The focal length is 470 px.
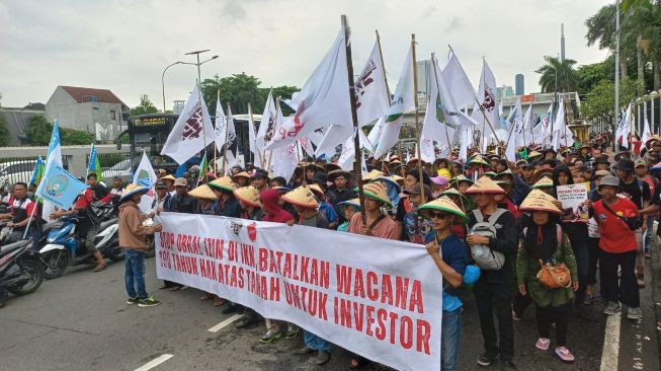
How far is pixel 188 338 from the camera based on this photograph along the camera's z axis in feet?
16.4

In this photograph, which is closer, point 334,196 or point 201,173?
point 334,196

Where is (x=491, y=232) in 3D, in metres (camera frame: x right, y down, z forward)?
(1.26, 0.37, 3.71)

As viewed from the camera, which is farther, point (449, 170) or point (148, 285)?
point (449, 170)

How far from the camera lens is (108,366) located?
441 cm

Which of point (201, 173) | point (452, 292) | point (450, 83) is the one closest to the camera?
point (452, 292)

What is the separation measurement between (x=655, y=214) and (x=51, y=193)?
25.9ft

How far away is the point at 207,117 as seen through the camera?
339 inches

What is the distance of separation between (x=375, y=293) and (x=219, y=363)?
5.50ft

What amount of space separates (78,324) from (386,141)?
4.26 meters

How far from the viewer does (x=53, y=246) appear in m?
7.61

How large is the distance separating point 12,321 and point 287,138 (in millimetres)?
4239

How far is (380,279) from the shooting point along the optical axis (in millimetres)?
3766

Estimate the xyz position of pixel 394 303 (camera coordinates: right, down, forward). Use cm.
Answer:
(49, 91, 367)

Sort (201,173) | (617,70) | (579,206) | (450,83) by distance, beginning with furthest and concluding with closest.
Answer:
(617,70) > (201,173) > (450,83) > (579,206)

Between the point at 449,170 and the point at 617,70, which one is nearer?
the point at 449,170

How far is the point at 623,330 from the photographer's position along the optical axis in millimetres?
4672

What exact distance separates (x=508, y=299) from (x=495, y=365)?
68cm

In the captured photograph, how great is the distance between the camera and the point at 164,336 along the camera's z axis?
200 inches

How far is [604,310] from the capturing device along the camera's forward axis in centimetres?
512

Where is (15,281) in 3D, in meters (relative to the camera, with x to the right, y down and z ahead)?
(-4.40, 1.34, 6.64)

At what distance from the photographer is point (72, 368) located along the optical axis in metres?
4.41

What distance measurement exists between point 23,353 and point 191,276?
6.21 ft
